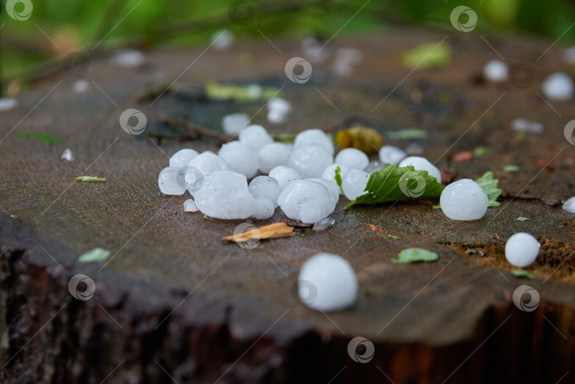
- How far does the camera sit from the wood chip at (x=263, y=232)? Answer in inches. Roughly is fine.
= 10
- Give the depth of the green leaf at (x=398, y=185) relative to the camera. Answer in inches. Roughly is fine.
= 11
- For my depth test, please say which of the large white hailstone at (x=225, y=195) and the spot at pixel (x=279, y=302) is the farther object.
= large white hailstone at (x=225, y=195)
